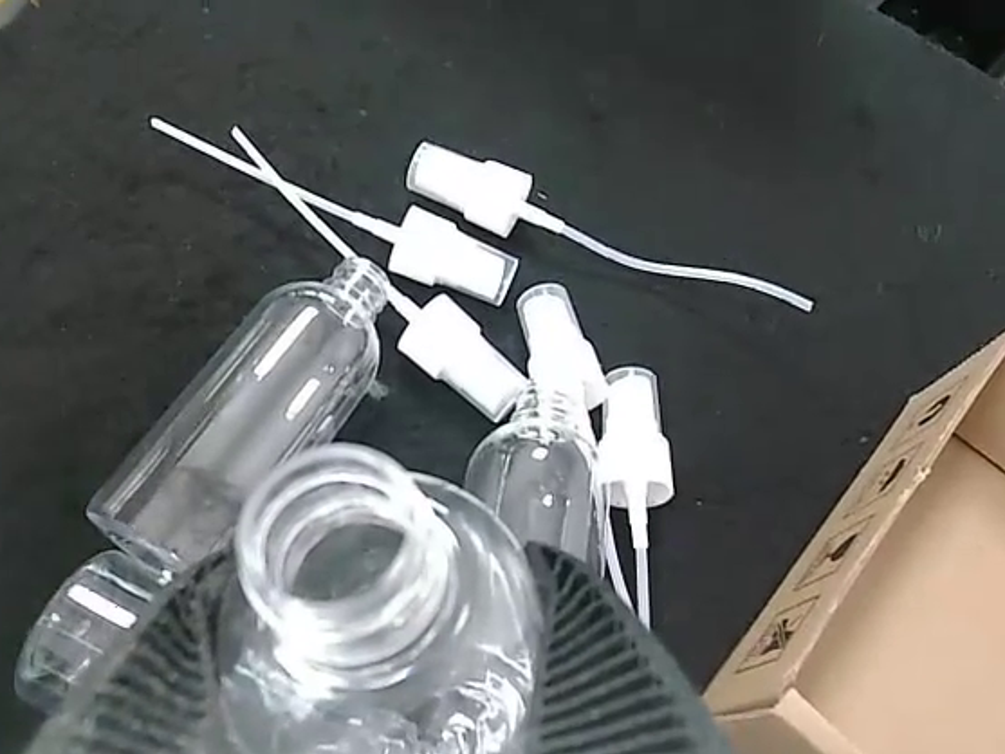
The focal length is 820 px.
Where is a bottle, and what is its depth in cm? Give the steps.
Location: (296, 368)
Opposite edges: (134, 557), (380, 271)
Span in the image = √((380 - 134)² + (557 - 271)²) = 377 px
Actual span ≈ 11.0 cm
Depth = focal length · actual span / span in the image = 820 · 11.0 / 377 = 23.9 cm
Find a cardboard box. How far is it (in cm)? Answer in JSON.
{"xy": [861, 702], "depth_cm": 24.3}
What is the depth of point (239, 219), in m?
0.276
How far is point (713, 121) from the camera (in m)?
0.312
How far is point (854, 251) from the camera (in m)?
0.295
